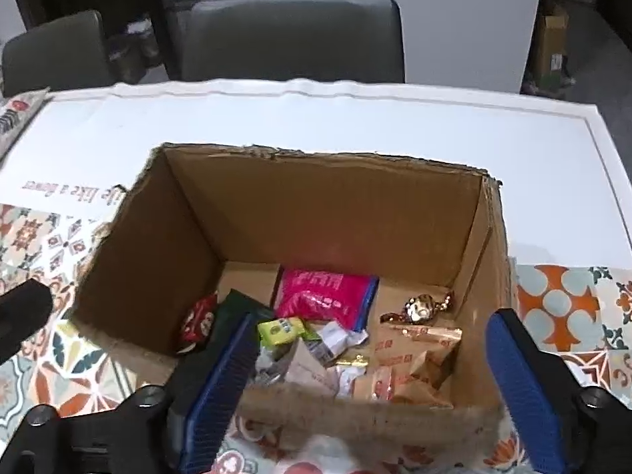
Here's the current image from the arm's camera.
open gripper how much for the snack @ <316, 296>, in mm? 41 millimeters
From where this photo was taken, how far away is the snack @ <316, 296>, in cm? 31.9 centimeters
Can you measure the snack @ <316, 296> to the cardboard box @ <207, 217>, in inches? 4.3 inches
